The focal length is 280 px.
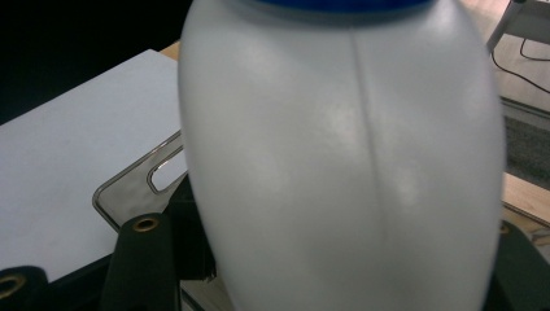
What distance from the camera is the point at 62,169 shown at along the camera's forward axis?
0.285 m

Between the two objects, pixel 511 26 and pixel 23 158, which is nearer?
pixel 23 158

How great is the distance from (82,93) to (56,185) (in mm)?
147

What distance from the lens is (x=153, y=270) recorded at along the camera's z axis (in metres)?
0.058

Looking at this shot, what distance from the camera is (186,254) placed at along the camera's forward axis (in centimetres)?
7.6

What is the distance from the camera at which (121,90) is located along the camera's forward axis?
0.366 metres

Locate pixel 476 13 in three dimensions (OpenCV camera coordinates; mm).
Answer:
(1291, -905, 1786)

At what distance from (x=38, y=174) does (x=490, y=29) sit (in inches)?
86.72

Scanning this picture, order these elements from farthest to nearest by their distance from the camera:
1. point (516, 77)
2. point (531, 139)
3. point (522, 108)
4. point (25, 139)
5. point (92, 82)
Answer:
point (516, 77)
point (522, 108)
point (531, 139)
point (92, 82)
point (25, 139)

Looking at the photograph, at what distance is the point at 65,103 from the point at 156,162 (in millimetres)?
243

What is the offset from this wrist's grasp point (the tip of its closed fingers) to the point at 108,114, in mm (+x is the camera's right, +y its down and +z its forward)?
(-208, -55, 224)

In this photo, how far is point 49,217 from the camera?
9.89 inches

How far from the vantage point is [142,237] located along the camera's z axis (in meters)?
0.067

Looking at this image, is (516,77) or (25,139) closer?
(25,139)

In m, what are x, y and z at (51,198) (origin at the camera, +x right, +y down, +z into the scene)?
(-0.210, 0.041, 0.264)

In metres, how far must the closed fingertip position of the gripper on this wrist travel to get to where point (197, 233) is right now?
0.048

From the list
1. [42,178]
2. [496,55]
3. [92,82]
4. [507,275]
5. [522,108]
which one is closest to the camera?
[507,275]

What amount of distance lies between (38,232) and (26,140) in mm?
130

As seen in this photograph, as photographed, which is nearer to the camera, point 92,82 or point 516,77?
point 92,82

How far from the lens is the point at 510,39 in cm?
162.9

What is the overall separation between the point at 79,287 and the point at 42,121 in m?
0.359

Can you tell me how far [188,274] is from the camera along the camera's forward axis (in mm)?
75

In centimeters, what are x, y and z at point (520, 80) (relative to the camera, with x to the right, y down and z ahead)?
(122.5, -36.9, 139.2)

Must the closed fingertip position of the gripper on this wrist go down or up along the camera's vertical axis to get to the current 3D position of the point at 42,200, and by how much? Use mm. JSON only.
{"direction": "down", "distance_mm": 36}

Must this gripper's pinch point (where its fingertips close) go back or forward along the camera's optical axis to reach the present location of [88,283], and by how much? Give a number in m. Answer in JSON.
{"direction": "back", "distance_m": 0.047}

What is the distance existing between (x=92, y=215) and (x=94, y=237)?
2.3cm

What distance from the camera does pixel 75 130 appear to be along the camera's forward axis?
321mm
